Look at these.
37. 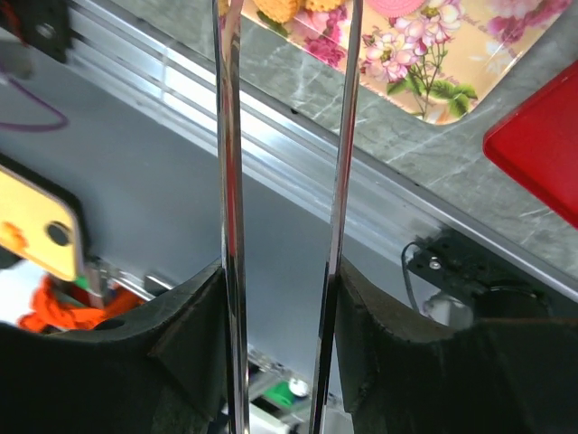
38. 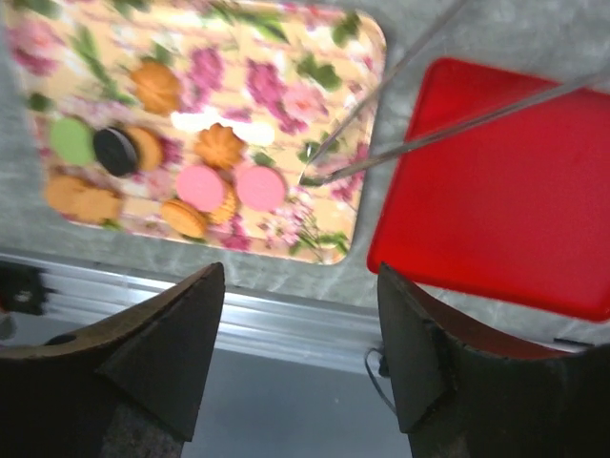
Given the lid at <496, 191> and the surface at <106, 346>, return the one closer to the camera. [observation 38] the surface at <106, 346>
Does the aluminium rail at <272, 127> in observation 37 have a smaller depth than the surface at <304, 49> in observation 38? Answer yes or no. no
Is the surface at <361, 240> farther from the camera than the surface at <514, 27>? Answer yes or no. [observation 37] yes
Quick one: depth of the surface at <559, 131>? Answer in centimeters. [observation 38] 29.4 centimetres
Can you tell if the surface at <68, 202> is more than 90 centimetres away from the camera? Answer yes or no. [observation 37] no
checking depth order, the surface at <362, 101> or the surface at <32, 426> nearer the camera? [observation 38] the surface at <32, 426>
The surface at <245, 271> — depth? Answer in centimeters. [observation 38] 39.8 centimetres
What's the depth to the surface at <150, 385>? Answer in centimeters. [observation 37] 6.2 centimetres
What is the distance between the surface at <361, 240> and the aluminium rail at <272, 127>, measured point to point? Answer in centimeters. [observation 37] 15.1 centimetres
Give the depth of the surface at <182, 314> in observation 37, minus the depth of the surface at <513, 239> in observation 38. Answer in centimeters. -26.1 centimetres
